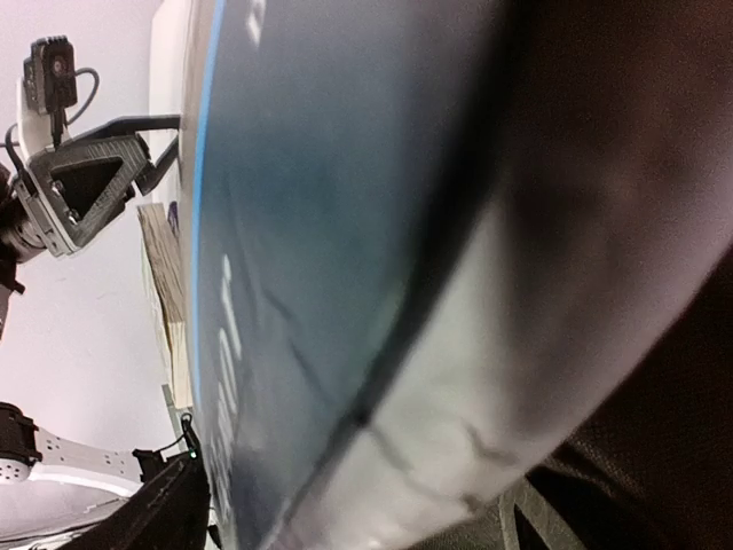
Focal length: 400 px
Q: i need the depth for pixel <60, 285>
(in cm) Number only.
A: 54.1
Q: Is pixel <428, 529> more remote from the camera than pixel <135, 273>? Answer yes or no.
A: No
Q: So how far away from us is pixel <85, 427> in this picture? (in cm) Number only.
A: 63.1
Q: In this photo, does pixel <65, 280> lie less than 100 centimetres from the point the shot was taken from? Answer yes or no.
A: Yes
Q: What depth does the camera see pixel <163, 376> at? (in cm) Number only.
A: 72.1
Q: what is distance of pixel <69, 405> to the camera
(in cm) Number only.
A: 59.8
